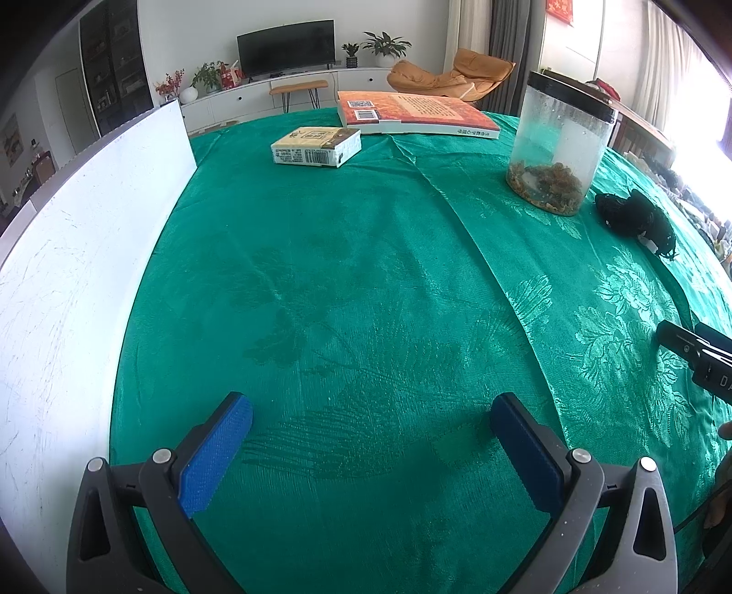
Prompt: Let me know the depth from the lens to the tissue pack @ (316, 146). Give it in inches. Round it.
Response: 8 in

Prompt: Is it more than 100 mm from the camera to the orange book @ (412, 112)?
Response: yes

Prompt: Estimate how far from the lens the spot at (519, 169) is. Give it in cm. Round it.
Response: 20 cm

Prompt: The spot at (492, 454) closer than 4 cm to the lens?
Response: no

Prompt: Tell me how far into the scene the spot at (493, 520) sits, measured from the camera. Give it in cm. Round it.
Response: 8 cm

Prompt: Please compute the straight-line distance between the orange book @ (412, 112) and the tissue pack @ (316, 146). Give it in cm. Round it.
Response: 16 cm

